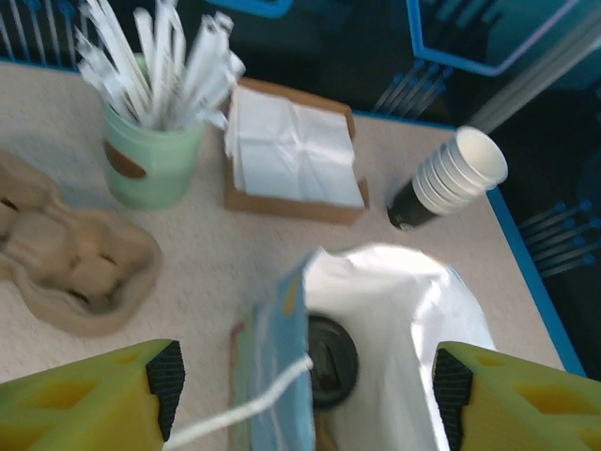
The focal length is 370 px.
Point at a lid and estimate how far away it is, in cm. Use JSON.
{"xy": [331, 362], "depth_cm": 33.7}
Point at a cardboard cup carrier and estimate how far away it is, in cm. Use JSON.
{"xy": [75, 254], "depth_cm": 36.3}
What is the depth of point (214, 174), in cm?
53.8
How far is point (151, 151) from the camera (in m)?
0.37
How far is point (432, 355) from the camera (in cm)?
27.5
